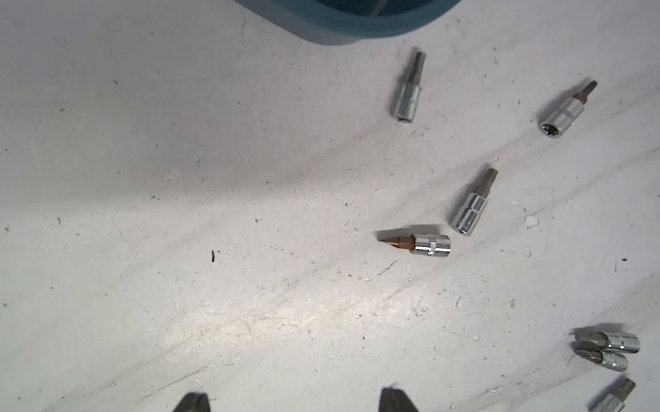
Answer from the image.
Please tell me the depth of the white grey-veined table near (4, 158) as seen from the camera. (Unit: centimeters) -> Maybe 14.6 centimeters.
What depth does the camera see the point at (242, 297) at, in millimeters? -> Looks like 190 millimeters.
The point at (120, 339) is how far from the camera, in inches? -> It's roughly 6.9 inches from the lens.
